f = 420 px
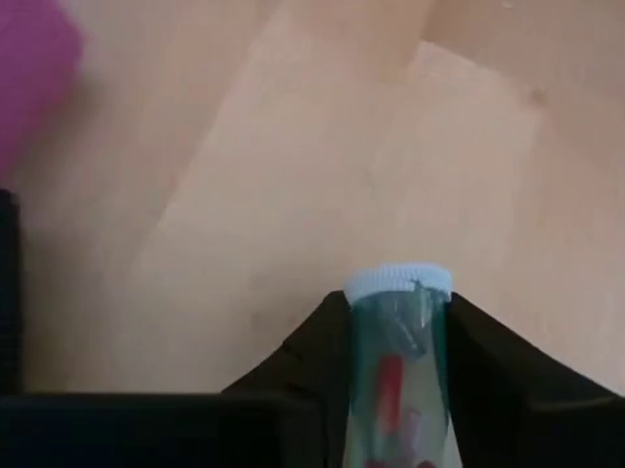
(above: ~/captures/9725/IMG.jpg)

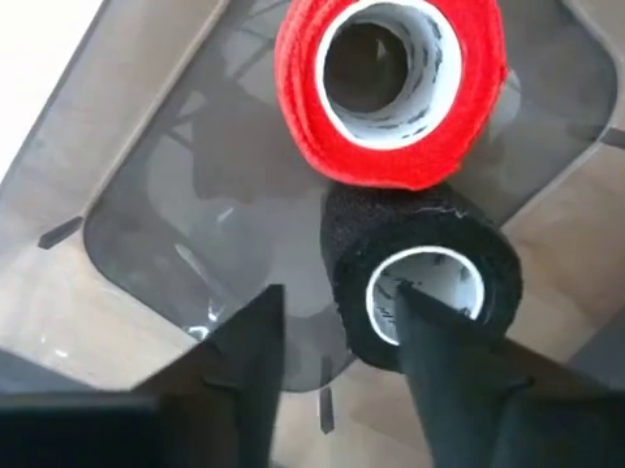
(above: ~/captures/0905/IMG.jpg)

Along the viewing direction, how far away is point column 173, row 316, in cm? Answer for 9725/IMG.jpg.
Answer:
13 centimetres.
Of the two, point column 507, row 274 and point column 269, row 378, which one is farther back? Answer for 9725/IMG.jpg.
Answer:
Point column 507, row 274.
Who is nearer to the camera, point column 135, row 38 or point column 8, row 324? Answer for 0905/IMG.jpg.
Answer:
Point column 135, row 38.
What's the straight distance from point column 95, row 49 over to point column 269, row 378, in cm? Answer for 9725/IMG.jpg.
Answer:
15 centimetres.
